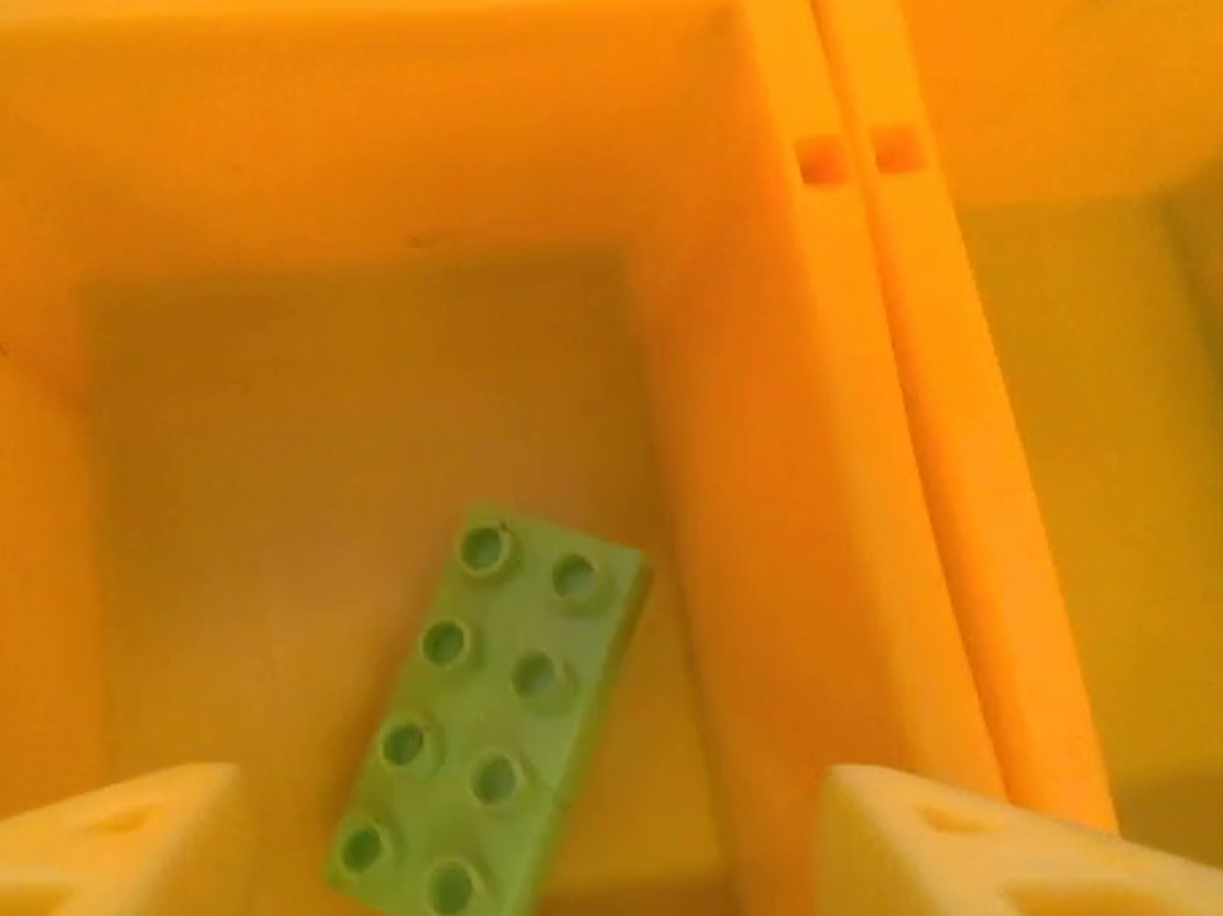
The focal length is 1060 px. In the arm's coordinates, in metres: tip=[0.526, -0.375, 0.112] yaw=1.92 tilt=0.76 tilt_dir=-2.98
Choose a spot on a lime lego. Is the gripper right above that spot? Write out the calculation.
Lime lego: pixel (491, 731)
Going straight down, the gripper lands at: (458, 786)
Offset right in the picture ≈ 0.005 m
Offset up in the picture ≈ 0.008 m
Picture right, in the arm's axes = (cos(yaw), sin(yaw)) = (cos(1.92), sin(1.92)) = (-0.342, 0.940)
Picture up, in the arm's axes = (-sin(yaw), cos(yaw)) = (-0.940, -0.342)
Move = offset right × picture right + offset up × picture up = 0.005 × (-0.342, 0.940) + 0.008 × (-0.940, -0.342) = (-0.009, 0.002) m
Goal = tip + move = (0.526, -0.375) + (-0.009, 0.002) = (0.517, -0.373) m
Length of the move = √((-0.009)² + 0.002²) = 0.009 m
Lined up (within 0.02 m)? 0.009 < 0.02, so yes
